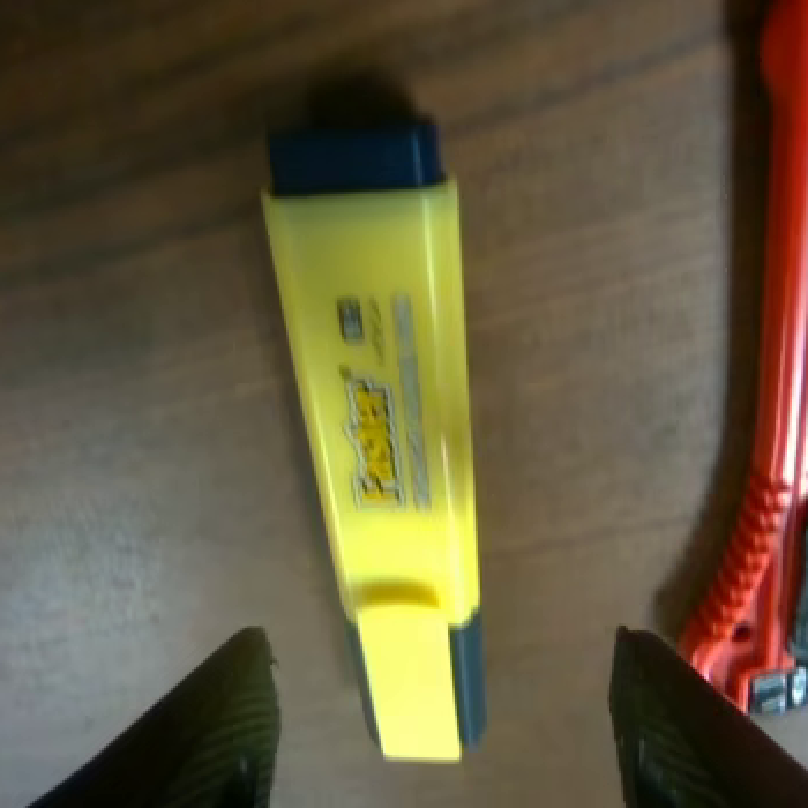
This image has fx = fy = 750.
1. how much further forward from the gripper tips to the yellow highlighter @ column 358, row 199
2.4 cm.
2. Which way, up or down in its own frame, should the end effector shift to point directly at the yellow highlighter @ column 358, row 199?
Up.
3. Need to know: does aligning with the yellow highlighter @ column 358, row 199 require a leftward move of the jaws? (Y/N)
Y.
